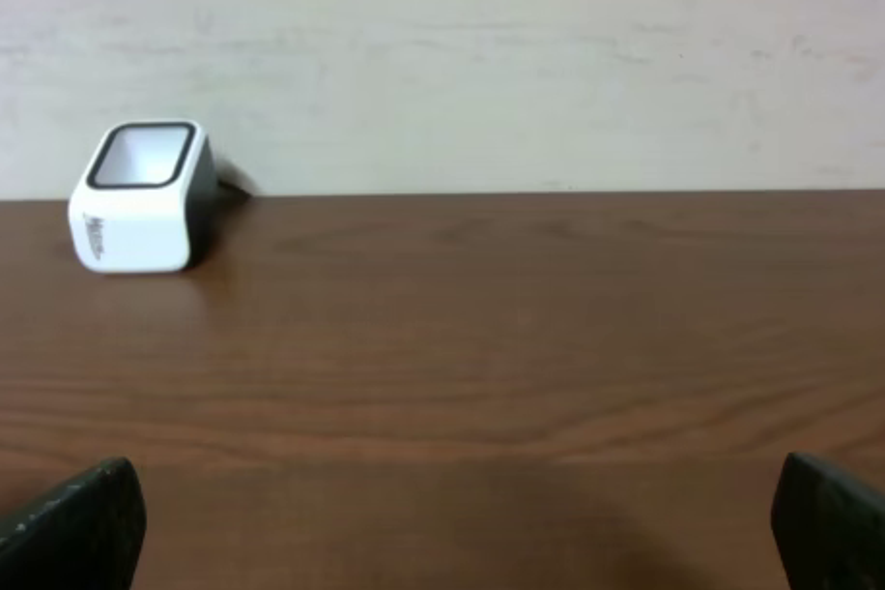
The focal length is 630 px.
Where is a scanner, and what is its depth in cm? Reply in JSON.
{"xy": [140, 198], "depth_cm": 45.6}
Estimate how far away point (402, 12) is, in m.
0.523
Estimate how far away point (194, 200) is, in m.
0.486
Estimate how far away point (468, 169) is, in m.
0.591
